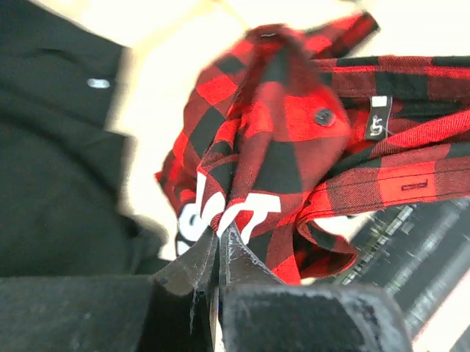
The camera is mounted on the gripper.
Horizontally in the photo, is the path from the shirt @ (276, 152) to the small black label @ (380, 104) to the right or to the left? Right
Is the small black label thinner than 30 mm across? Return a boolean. True
